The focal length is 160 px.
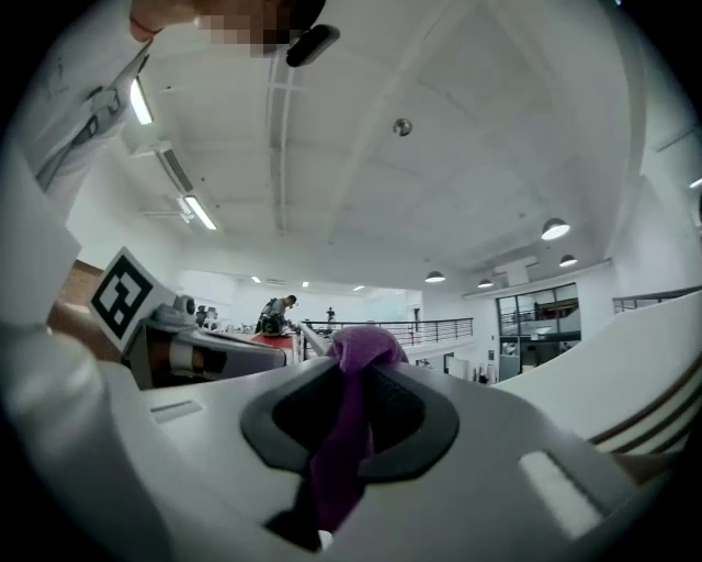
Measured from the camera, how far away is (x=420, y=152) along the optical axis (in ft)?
7.07

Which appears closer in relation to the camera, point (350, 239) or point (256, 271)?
point (256, 271)

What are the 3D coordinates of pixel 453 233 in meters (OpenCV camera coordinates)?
(2.768, -1.222, 4.146)

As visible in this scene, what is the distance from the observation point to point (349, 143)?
2017mm

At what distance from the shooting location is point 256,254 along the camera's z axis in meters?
4.05

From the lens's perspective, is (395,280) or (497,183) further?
(395,280)

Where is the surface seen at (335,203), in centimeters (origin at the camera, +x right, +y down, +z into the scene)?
(-41.3, -152.1, 324.0)

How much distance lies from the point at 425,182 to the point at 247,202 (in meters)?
3.61

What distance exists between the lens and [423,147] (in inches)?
81.65

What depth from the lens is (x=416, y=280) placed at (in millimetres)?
5601

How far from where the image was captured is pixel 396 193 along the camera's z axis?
3.11m

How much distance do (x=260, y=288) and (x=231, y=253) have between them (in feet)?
13.06

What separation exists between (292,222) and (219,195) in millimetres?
1776

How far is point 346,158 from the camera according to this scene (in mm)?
2290

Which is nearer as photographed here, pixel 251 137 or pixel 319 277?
pixel 251 137

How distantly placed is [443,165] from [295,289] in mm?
7613

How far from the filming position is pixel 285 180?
2.62 metres
